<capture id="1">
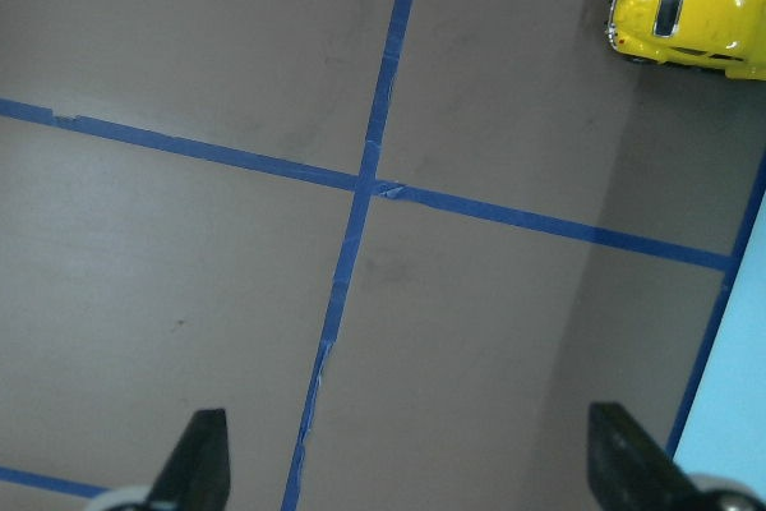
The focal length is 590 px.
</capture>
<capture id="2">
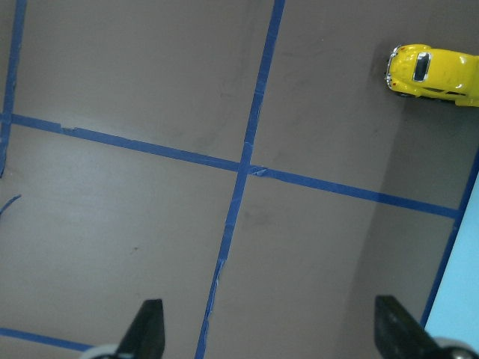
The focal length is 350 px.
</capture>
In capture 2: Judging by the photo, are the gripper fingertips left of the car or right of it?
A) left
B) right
A) left
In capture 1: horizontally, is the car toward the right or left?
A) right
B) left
A) right
